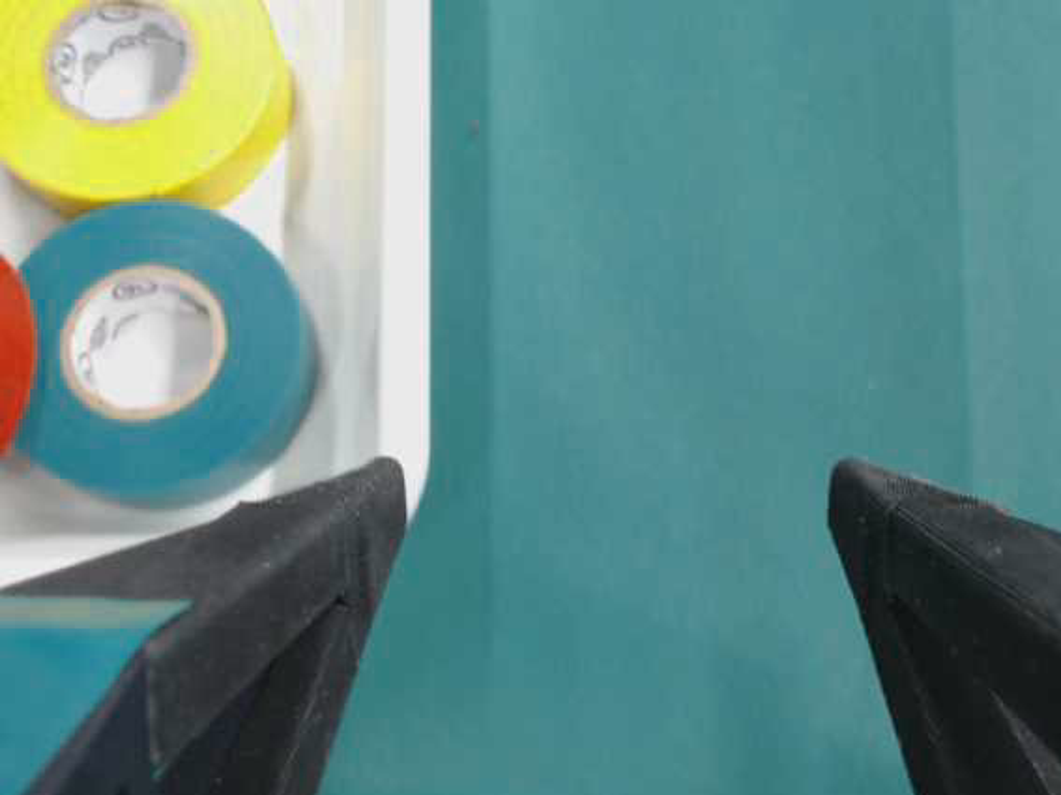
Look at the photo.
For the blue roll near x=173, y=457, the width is 0.061 m.
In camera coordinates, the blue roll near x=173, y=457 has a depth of 0.263 m.
